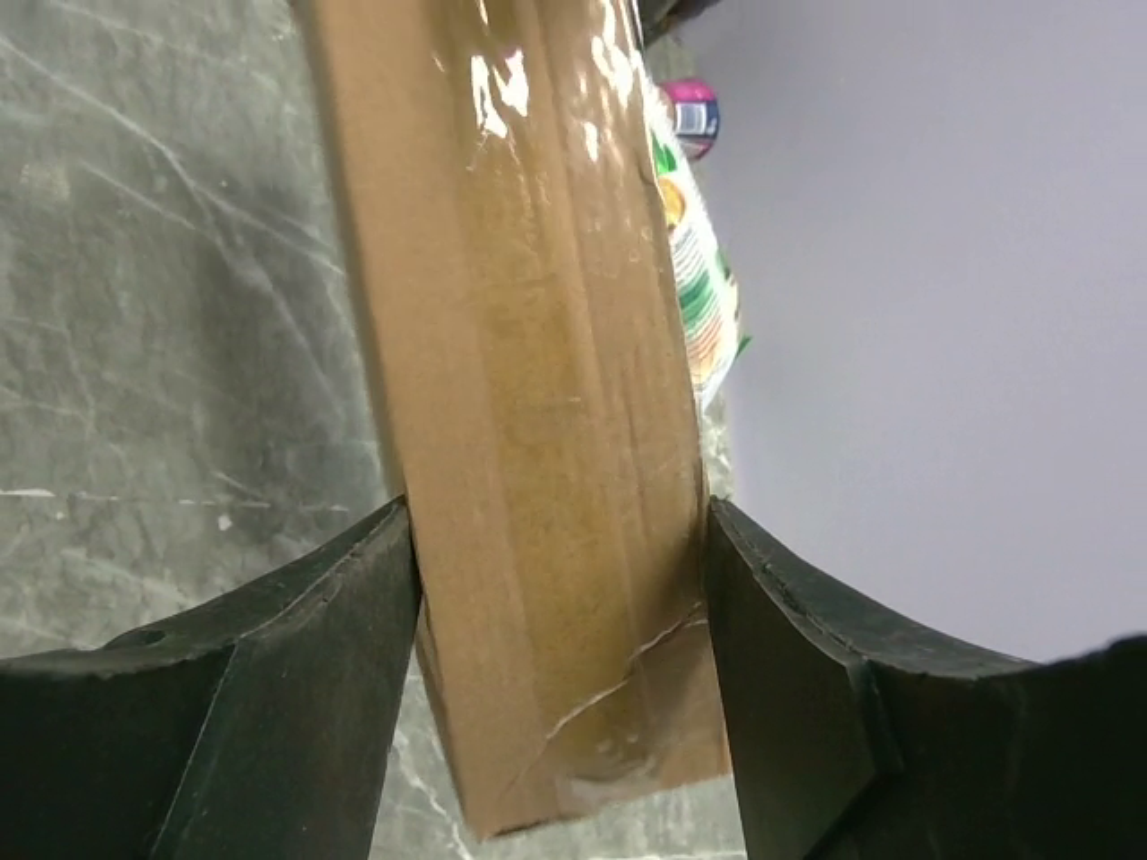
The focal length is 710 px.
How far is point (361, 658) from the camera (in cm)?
10.8
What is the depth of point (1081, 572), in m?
0.474
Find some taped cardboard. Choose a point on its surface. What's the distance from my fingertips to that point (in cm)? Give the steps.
Where the fingertips would meet: at (561, 513), depth ≈ 14.9 cm
Taped cardboard: at (499, 206), depth ≈ 13.6 cm
Forward = object depth - fingertip depth = 13.6 - 14.9 = -1.3 cm
Right of the fingertips ≈ -1.2 cm
Down from the fingertips ≈ -6.1 cm
Total distance = sqrt(forward^2 + right^2 + down^2) = sqrt((-1.3)^2 + (-1.2)^2 + (-6.1)^2) = 6.4 cm
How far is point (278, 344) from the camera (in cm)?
35.0
